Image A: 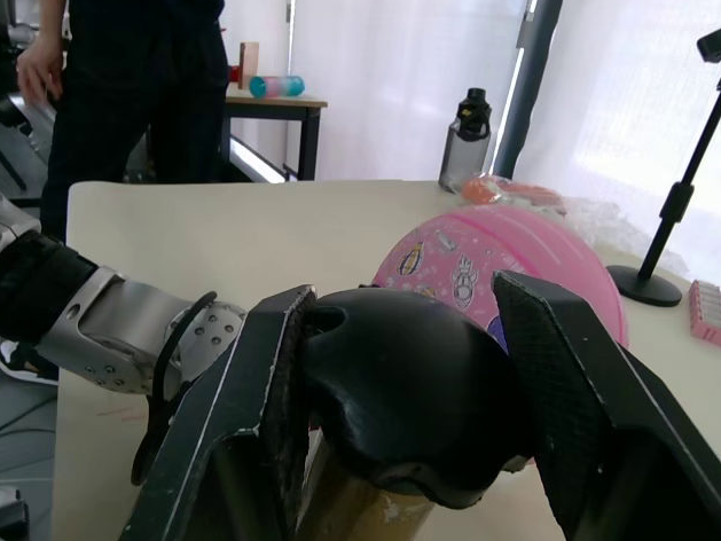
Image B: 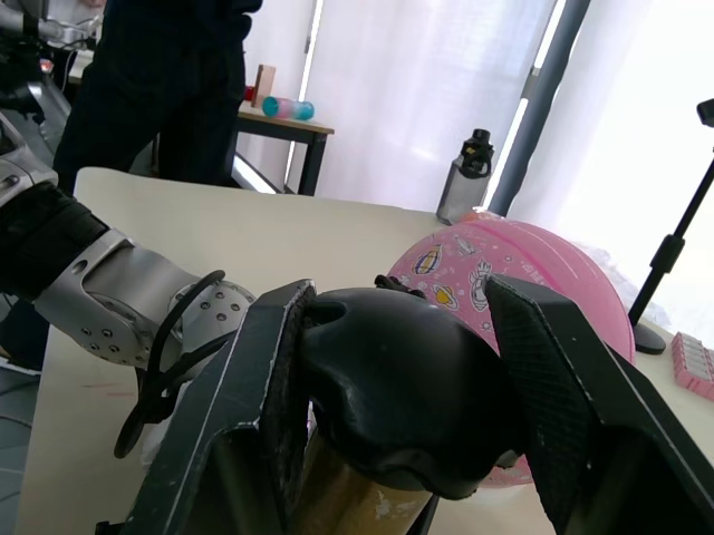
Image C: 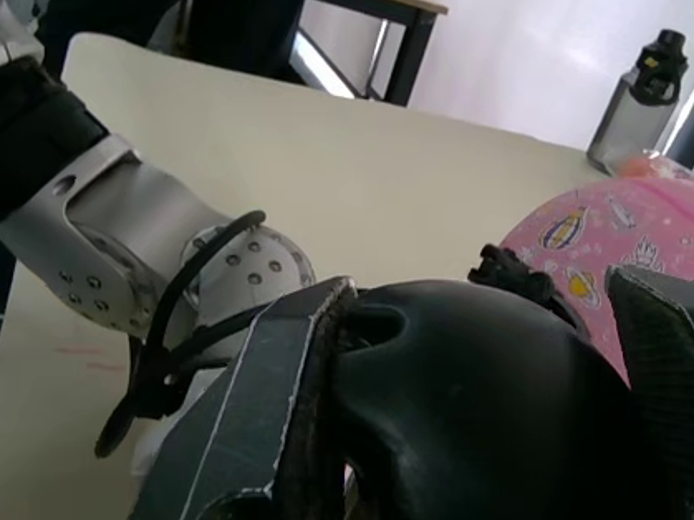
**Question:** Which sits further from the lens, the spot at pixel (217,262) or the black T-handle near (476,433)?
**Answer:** The spot at pixel (217,262), I'd say.

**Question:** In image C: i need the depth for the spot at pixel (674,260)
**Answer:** Estimated at 0.221 meters.

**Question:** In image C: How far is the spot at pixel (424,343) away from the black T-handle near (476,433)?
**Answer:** approx 0.013 meters

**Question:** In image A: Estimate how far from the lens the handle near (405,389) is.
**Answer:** 0.070 meters.

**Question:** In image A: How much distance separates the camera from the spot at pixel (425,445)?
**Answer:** I'd estimate 0.065 meters.

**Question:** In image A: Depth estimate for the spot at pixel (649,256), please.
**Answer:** Its depth is about 0.587 meters.

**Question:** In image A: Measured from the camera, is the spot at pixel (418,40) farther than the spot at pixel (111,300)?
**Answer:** Yes

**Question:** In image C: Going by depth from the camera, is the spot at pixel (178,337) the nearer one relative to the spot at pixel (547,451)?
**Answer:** No

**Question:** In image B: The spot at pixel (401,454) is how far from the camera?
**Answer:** About 0.063 meters from the camera.

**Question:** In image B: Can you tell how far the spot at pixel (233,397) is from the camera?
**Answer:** 0.061 meters or so.

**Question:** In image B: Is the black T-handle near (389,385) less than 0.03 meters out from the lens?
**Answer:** No

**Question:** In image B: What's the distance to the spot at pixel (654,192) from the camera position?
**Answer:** Roughly 0.806 meters.

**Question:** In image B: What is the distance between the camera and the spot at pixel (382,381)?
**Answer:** Maybe 0.070 meters.

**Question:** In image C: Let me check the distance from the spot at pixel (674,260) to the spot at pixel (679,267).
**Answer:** I'd say 0.003 meters.

